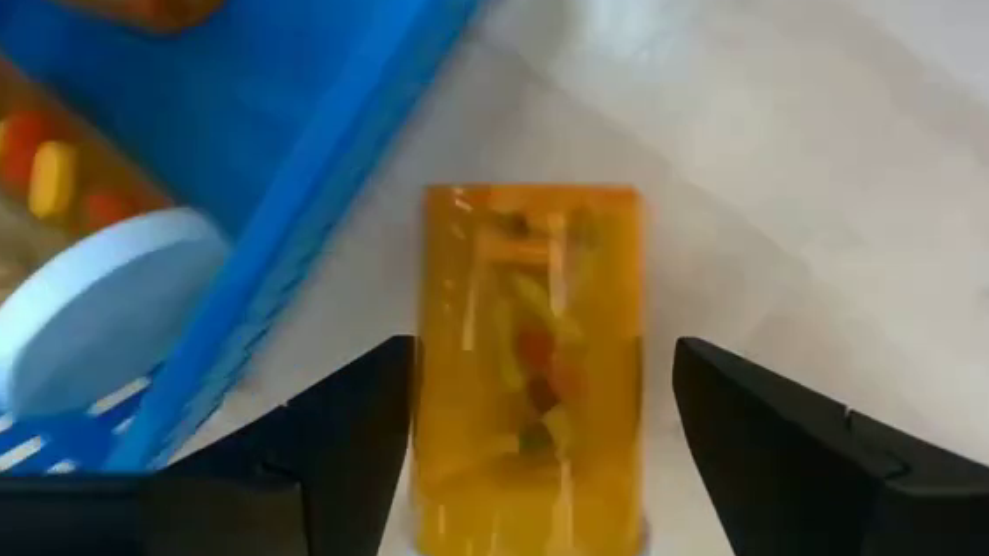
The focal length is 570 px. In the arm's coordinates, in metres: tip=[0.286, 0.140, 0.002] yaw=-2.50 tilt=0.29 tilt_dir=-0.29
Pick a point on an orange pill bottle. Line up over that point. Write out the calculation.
Orange pill bottle: at (528, 470)
Going straight down, the gripper lands at: (547, 357)
Gap right in the picture ≈ -0.001 m
Gap up in the picture ≈ -0.015 m
Picture right, in the arm's axes = (cos(yaw), sin(yaw)) = (cos(-2.50), sin(-2.50)) = (-0.801, -0.598)
Picture up, in the arm's axes = (-sin(yaw), cos(yaw)) = (0.598, -0.801)
Move = gap right · picture right + gap up · picture up = -0.001 · (-0.801, -0.598) + (-0.015) · (0.598, -0.801) = (-0.008, 0.013) m
Target = tip + move = (0.286, 0.140) + (-0.008, 0.013) = (0.278, 0.153) m
Distance to move = √((-0.008)² + 0.013²) = 0.015 m
Lined up before the move (within 0.02 m)? 0.015 < 0.02, so yes
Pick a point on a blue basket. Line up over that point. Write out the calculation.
Blue basket: at (254, 106)
Going straight down, the gripper lands at: (547, 357)
Gap right in the picture ≈ -0.066 m
Gap up in the picture ≈ 0.050 m
Picture right, in the arm's axes = (cos(yaw), sin(yaw)) = (cos(-2.50), sin(-2.50)) = (-0.801, -0.598)
Picture up, in the arm's axes = (-sin(yaw), cos(yaw)) = (0.598, -0.801)
Move = gap right · picture right + gap up · picture up = -0.066 · (-0.801, -0.598) + 0.050 · (0.598, -0.801) = (0.083, -0.001) m
Target = tip + move = (0.286, 0.140) + (0.083, -0.001) = (0.369, 0.139) m
Distance to move = √(0.083² + (-0.001)²) = 0.083 m
Lined up before the move (within 0.02 m)? 0.083 ≥ 0.02, so no
